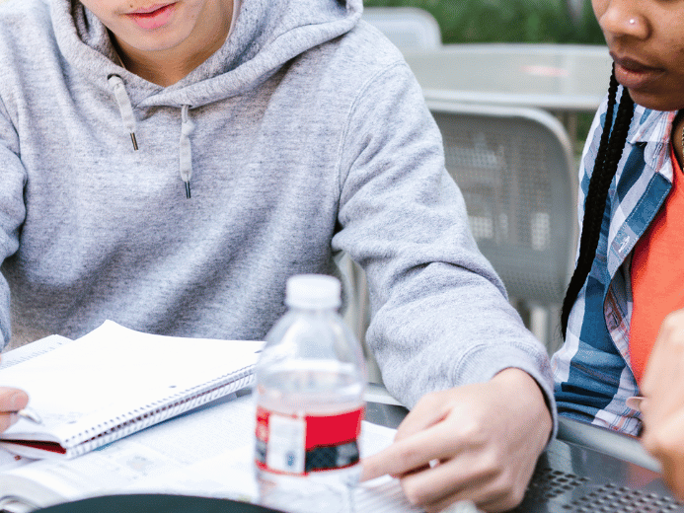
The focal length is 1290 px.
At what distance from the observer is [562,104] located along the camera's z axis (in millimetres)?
2571

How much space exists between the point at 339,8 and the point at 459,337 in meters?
0.64

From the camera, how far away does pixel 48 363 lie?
1.23m

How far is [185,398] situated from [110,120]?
52 cm

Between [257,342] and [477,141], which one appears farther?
[477,141]

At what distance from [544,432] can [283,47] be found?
67 centimetres

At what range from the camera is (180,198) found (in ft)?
5.23

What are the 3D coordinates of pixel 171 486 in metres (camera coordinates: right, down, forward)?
(-0.13, 0.18, 1.00)

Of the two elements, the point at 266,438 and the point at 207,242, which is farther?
the point at 207,242

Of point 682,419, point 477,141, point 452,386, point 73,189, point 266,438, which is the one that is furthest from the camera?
point 477,141

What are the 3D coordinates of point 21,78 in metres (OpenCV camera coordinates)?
(-0.40, -0.22, 1.60)

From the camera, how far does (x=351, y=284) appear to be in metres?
2.37

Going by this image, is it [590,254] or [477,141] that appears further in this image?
[477,141]

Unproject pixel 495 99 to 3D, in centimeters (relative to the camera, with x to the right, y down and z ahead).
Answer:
(30, -31, 254)

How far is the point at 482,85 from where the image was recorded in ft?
11.3

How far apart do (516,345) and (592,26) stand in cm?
510

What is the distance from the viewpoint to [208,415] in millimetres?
1183

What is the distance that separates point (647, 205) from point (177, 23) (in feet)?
1.96

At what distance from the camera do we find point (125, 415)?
1118 millimetres

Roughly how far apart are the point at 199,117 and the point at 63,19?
0.21m

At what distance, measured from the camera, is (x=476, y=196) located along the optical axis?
7.97 feet

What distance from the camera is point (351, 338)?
1071mm

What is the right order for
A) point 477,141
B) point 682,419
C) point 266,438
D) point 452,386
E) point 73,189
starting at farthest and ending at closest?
point 477,141 → point 73,189 → point 452,386 → point 266,438 → point 682,419
